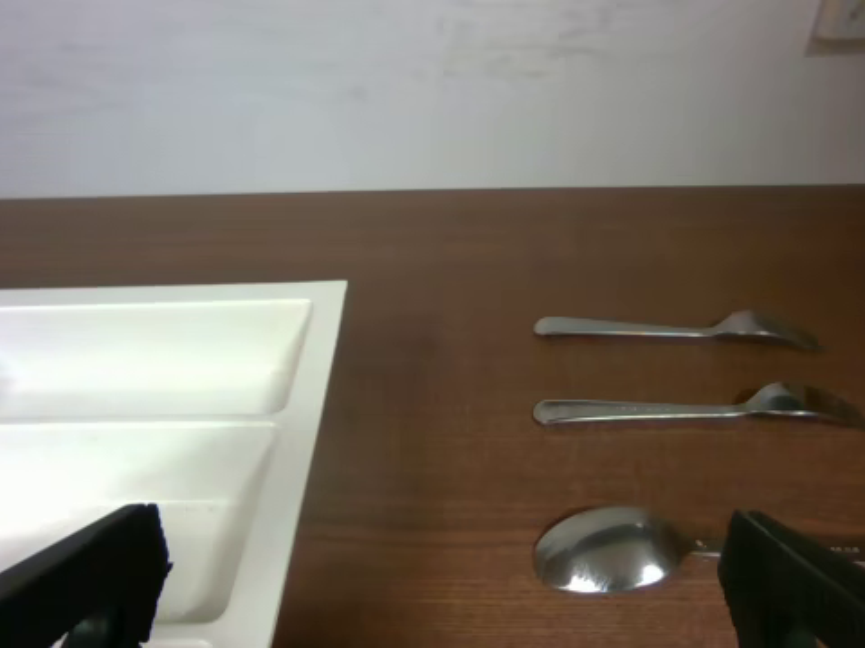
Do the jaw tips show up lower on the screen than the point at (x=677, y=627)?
No
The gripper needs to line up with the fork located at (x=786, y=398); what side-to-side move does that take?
Right: 201 mm
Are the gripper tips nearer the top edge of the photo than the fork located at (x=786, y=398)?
No
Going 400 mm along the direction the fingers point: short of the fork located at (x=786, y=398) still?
No
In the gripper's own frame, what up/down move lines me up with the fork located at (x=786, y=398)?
Down: 110 mm
